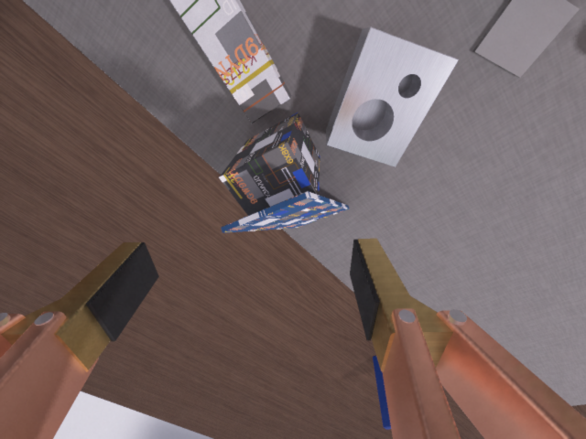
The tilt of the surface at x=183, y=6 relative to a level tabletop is 0 degrees.
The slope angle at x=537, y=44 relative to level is 0 degrees.
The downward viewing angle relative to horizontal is 53 degrees.
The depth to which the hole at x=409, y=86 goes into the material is 0.023 m.
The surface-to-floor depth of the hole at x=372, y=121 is 0.032 m.
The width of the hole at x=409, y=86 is 0.016 m.
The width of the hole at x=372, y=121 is 0.033 m.
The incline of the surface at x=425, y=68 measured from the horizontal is 0 degrees.
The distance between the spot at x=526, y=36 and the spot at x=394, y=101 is 0.116 m.
